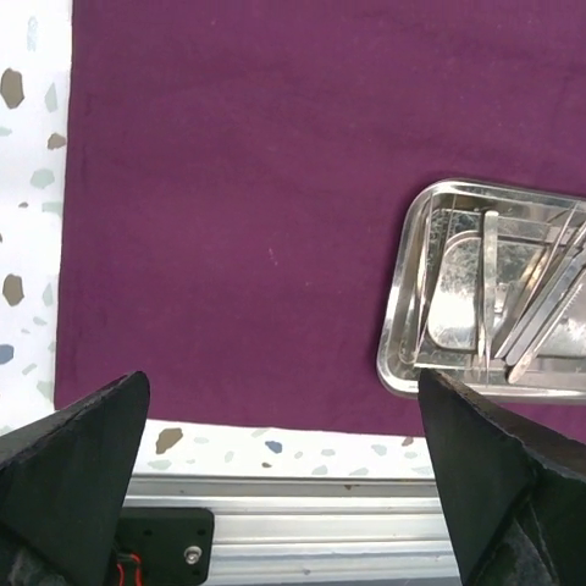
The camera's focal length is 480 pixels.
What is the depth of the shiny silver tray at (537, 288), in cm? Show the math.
Real span ≈ 16.4 cm
Opposite edges: (519, 399), (553, 194)
Apparent span = √((553 − 519)² + (399 − 194)²) = 208 px
Depth = focal length × real span ÷ apparent span = 480 × 16.4 ÷ 208 = 37.8 cm
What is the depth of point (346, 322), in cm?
34.4
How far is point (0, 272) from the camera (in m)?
0.293
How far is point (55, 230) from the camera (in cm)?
29.1
